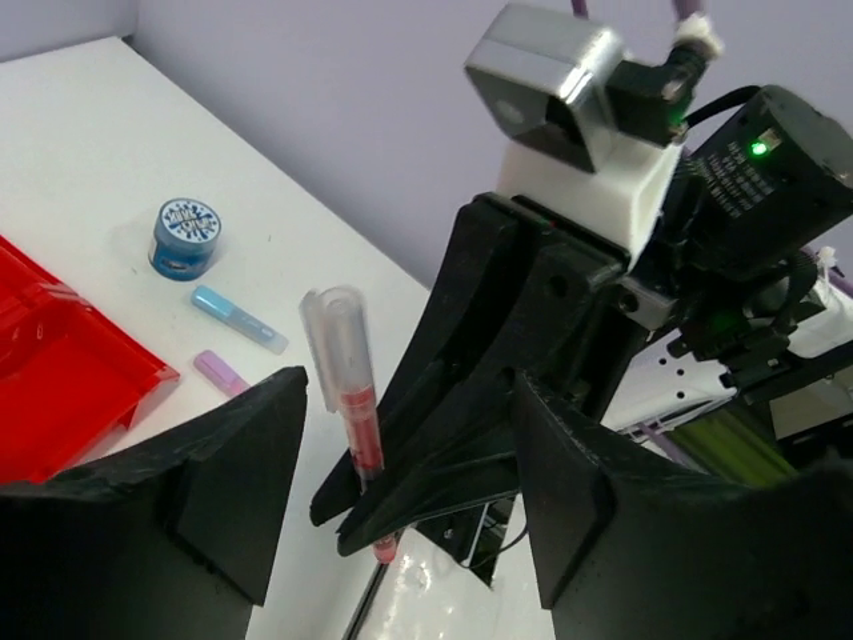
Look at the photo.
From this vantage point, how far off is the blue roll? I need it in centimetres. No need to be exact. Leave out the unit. 55
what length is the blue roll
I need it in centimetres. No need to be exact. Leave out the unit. 9
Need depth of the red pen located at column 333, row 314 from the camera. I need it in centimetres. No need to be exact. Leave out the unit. 12
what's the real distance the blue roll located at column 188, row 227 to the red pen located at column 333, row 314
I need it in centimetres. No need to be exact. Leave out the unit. 50
